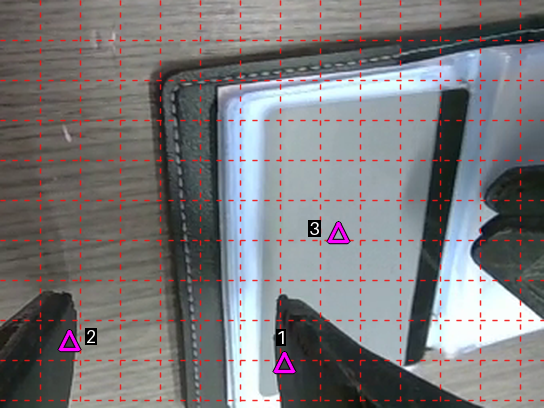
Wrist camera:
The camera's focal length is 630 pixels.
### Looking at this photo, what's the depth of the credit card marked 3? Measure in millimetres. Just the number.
167

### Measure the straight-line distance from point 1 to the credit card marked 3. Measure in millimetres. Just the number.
44

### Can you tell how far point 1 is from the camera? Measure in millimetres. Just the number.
135

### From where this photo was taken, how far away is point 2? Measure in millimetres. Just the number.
133

